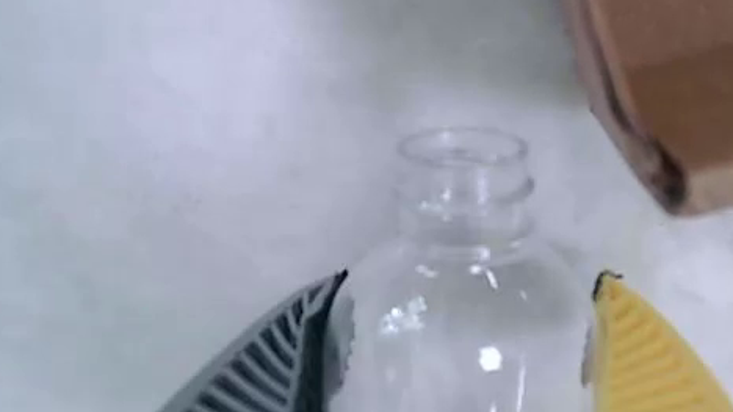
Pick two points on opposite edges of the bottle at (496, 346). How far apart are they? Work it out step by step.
Actual span ≈ 4.8 cm
Endpoints: (326, 346), (591, 346)
Apparent span = 591 − 326 = 265 px
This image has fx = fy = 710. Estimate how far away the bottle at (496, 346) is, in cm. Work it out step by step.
Depth = focal length × actual span / apparent span = 710 × 4.8 / 265 = 12.9 cm
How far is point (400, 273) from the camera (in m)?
0.13
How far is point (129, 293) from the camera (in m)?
0.14
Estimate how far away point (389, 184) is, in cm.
12.6
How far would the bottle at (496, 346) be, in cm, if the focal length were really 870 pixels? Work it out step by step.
Depth = focal length × actual span / apparent span = 870 × 4.8 / 265 = 15.8 cm
